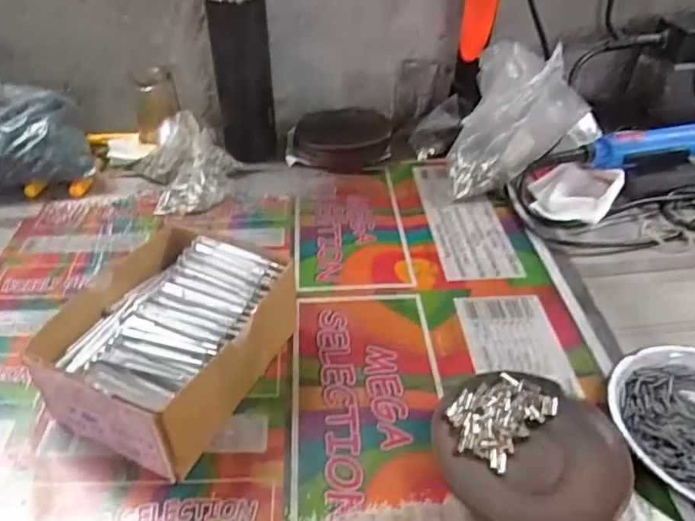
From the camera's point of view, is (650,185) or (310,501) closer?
(310,501)

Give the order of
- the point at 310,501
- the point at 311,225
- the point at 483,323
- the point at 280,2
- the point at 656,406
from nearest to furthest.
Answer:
the point at 310,501 < the point at 656,406 < the point at 483,323 < the point at 311,225 < the point at 280,2

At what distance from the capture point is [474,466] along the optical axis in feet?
1.168

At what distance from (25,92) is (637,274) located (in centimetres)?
66.3

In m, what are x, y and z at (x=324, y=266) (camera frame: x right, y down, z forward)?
(-0.022, 0.005, 0.524)

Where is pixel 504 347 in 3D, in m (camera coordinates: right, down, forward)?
(0.121, 0.068, 0.446)

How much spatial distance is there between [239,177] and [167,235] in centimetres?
20.9

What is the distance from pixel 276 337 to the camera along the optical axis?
0.425 metres

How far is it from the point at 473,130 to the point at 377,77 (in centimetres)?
16.2

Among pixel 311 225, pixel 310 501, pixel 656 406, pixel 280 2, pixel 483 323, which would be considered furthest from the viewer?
pixel 280 2

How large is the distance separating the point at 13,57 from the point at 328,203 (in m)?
0.423

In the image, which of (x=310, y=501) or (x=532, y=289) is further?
(x=532, y=289)

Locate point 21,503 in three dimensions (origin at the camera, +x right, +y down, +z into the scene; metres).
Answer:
(-0.201, 0.150, 0.332)

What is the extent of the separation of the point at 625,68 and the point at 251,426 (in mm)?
637

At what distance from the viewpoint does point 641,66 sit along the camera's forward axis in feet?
2.406

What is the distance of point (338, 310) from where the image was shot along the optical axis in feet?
1.561

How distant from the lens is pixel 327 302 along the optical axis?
48.6 cm

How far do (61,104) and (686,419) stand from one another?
25.84 inches

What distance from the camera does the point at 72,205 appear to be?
0.603 metres

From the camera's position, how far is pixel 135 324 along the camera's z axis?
385 mm

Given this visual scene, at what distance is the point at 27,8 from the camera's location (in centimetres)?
62.1

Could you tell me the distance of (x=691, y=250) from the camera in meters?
0.544

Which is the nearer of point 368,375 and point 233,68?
point 368,375
